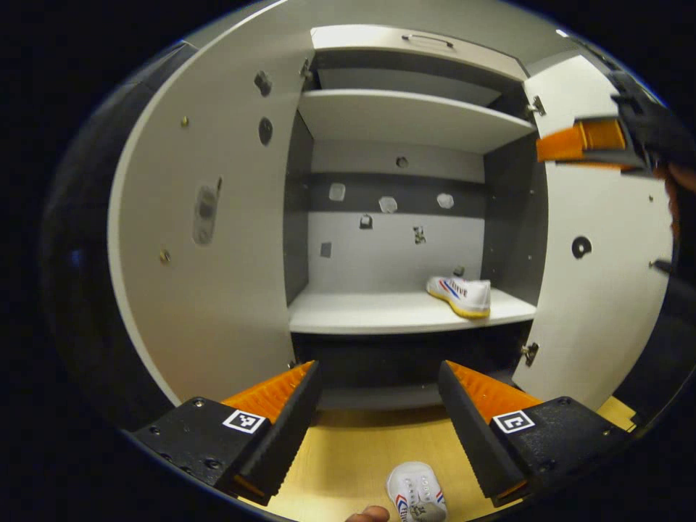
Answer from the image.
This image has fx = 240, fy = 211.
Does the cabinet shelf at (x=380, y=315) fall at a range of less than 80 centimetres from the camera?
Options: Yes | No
Yes
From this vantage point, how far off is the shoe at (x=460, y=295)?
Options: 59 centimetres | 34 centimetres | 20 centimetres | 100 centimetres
34 centimetres
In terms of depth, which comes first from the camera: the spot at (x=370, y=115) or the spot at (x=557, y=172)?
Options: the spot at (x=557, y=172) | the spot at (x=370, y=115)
the spot at (x=557, y=172)
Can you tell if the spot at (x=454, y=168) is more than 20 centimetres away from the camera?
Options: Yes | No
Yes
